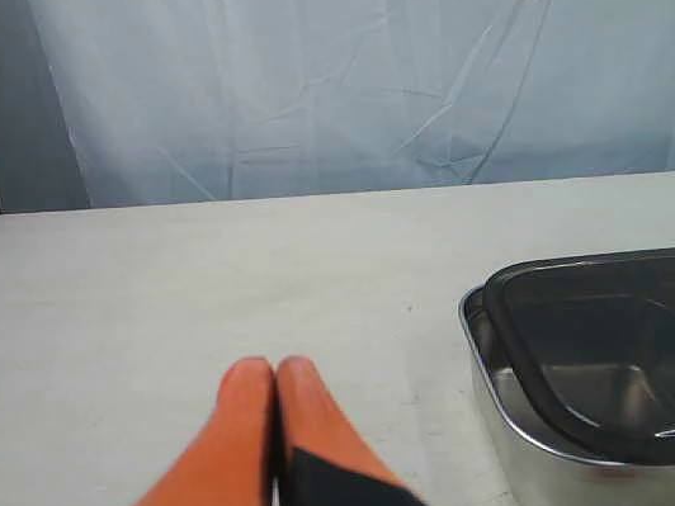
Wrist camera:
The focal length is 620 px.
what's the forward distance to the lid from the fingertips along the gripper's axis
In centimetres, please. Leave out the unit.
25.6
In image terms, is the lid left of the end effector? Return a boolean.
False
